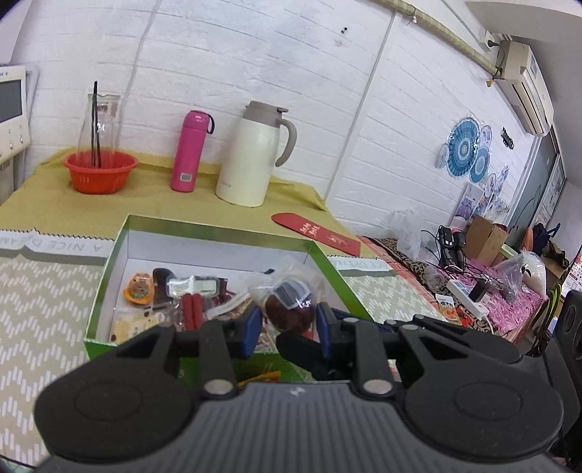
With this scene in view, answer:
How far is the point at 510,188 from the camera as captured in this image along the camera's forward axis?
1557 millimetres

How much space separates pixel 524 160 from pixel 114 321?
2440 mm

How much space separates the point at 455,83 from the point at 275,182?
91.8cm

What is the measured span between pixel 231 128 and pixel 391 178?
633 millimetres

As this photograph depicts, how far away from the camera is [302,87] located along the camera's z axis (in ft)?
2.245

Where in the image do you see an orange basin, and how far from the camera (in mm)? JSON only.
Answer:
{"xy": [100, 171], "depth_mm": 408}

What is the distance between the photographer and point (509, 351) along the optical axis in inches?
5.11

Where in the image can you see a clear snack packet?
(291, 309)

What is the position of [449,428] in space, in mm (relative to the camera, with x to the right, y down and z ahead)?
(31, 39, 40)

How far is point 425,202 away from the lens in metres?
1.163

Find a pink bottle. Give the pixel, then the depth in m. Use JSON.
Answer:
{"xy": [191, 151], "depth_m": 0.583}

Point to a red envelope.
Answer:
(316,233)

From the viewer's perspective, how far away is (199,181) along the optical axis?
2.242 feet

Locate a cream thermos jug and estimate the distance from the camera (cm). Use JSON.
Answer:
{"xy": [255, 152], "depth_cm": 61.7}

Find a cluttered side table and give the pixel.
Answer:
(472, 283)

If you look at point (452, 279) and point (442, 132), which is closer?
point (452, 279)

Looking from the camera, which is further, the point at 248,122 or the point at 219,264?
the point at 248,122

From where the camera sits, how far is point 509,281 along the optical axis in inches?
40.23

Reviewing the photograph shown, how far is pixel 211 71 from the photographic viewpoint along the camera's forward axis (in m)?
0.561

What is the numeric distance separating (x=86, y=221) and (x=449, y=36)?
126.6cm

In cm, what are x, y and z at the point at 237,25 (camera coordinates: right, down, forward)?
(-16.0, -55.6, 51.6)

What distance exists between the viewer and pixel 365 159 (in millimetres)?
900

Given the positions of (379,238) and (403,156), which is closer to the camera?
(403,156)
